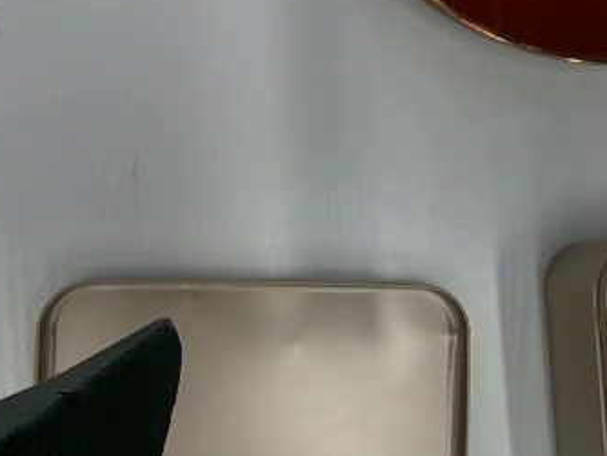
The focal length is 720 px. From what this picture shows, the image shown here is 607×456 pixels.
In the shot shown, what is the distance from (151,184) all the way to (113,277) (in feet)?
0.140

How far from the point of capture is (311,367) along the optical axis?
1.065 feet

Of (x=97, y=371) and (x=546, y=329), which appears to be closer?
(x=97, y=371)

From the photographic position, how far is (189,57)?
32.3 centimetres

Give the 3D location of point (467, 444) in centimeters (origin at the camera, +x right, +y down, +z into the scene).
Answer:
(7.8, 10.3, 33.0)

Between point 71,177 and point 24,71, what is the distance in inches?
1.86

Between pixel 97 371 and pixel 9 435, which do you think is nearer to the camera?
pixel 9 435

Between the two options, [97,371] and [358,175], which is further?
[358,175]

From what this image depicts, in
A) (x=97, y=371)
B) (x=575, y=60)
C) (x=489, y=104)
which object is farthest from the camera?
(x=489, y=104)

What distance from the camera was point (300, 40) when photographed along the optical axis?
1.073 feet

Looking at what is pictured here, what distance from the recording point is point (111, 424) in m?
0.119

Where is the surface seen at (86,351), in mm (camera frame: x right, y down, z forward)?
(-91, 53, 317)

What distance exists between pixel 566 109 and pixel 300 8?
135mm

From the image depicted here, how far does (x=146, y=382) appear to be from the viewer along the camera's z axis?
0.135 m

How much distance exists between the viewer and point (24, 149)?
1.041 feet

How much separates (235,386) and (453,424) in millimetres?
103

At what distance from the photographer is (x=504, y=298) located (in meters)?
0.333

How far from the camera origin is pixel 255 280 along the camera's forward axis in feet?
1.055

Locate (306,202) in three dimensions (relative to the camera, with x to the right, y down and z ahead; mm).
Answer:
(2, -11, 326)

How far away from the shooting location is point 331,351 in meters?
0.325

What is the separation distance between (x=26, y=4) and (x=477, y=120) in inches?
7.90

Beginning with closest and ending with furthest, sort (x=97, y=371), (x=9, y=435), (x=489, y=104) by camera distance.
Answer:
1. (x=9, y=435)
2. (x=97, y=371)
3. (x=489, y=104)

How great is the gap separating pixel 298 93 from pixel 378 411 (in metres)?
0.150
